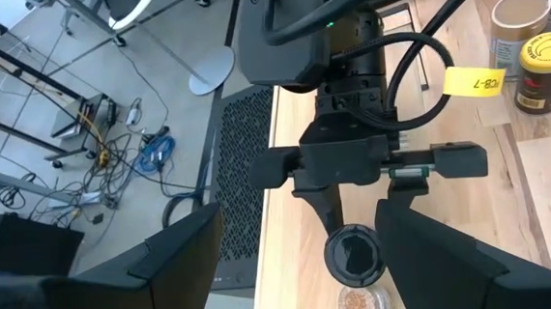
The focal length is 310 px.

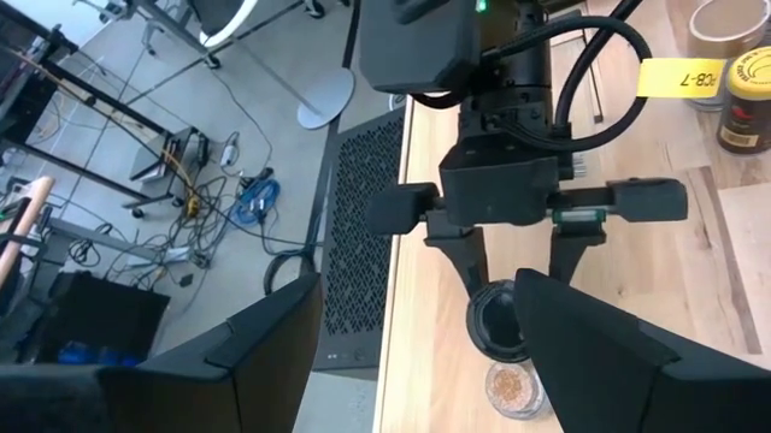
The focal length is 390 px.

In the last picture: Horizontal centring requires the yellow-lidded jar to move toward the left.
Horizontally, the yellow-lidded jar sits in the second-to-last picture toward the right.
